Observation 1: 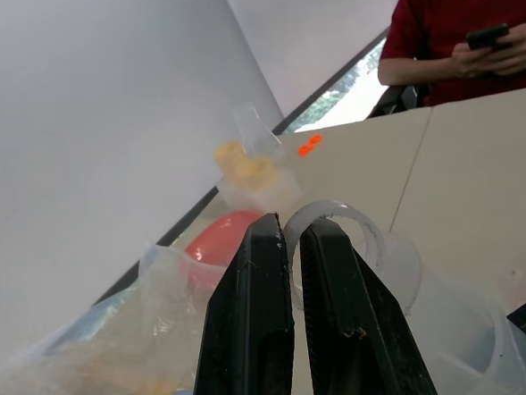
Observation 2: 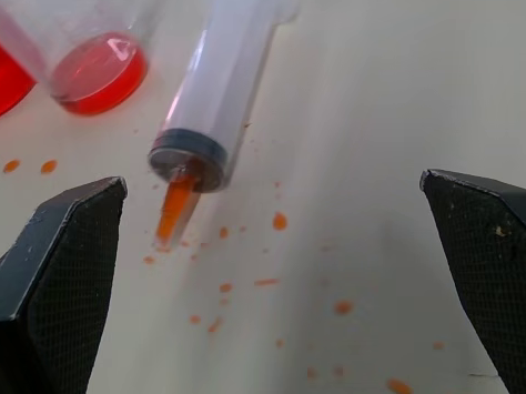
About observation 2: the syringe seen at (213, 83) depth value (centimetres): 21
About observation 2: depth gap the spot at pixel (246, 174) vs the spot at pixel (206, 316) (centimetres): 3
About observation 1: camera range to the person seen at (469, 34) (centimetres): 77
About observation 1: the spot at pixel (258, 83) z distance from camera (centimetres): 99
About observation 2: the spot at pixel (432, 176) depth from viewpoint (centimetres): 10
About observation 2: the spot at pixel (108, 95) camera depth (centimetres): 26
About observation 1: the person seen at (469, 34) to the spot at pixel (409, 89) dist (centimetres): 32
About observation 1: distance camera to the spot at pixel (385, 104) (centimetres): 101
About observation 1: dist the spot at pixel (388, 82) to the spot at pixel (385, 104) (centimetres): 11
